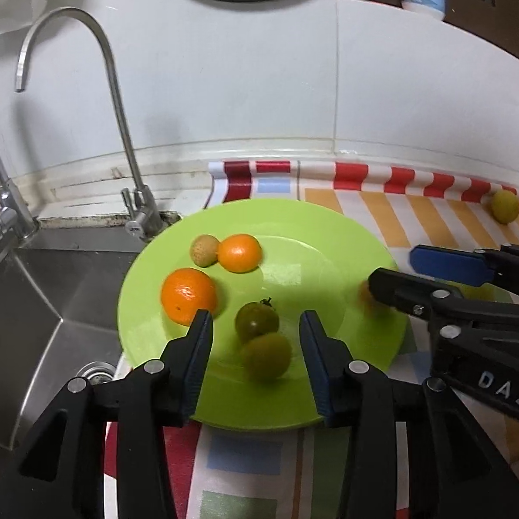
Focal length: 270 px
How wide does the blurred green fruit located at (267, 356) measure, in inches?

The blurred green fruit located at (267, 356): about 1.1 in.

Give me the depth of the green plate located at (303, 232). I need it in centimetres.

Estimated at 25.0 cm.

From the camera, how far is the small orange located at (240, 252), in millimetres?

I'd estimate 209 mm.

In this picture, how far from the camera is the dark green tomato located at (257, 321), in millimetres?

About 159 mm.

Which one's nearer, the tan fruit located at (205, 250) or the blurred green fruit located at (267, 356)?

That's the blurred green fruit.

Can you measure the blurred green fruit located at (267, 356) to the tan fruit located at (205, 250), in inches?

Estimated: 4.3 in.

